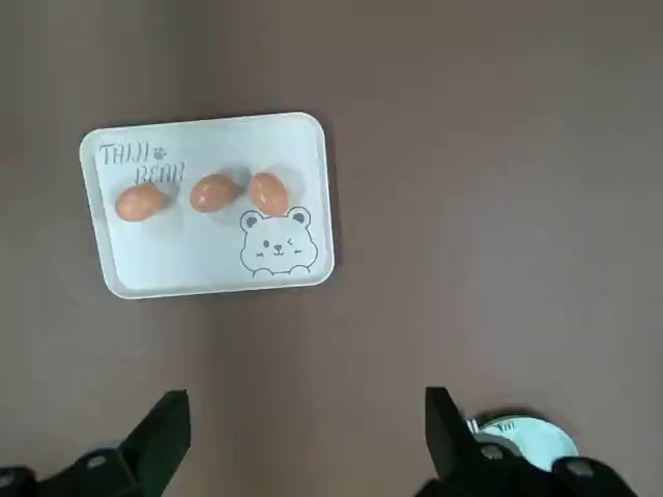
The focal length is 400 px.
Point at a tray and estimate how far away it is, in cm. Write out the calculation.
Location: (207, 264)
Edge pixels: (91, 216), (329, 196)
Size in pixels = sqrt((329 - 91)**2 + (216 - 196)**2) = 239 px
Actual size ~ 31.3 cm
Depth = focal length * actual size / size in pixels = 400 * 31.3 / 239 = 52.4 cm
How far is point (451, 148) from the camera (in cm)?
50.8
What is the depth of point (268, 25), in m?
0.478
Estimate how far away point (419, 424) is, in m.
0.584
